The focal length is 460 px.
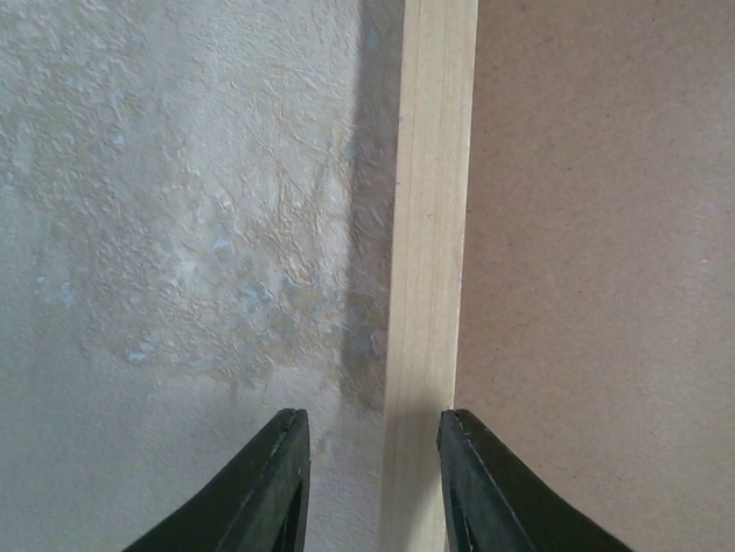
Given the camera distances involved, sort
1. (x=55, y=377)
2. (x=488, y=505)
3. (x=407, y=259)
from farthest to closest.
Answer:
(x=55, y=377) → (x=407, y=259) → (x=488, y=505)

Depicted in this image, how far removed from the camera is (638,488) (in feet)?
0.346

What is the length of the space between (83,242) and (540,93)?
0.118m

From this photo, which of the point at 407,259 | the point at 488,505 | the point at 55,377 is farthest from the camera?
the point at 55,377

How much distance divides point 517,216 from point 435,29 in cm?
4.3

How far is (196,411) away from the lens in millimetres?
118

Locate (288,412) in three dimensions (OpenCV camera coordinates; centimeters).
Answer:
(-1.6, 2.7, 9.0)

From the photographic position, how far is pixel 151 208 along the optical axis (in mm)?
116

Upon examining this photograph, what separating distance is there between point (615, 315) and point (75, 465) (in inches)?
5.61

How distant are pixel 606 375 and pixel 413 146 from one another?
6.8 cm

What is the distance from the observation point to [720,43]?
9.8 cm

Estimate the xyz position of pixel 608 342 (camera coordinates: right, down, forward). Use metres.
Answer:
(0.055, 0.015, 0.103)

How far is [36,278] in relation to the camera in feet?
0.389

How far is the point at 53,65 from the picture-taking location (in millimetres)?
115

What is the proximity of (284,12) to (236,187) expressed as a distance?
4.4cm

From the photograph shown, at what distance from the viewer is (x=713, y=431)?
4.05 inches

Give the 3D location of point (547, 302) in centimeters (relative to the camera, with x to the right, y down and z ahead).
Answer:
(4.1, 0.6, 10.4)

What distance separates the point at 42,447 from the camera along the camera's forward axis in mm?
122

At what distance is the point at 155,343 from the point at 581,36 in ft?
0.412

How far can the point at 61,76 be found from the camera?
11.5cm

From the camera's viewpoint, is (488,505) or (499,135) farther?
(499,135)

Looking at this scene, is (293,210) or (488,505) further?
(293,210)

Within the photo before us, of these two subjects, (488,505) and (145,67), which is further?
(145,67)
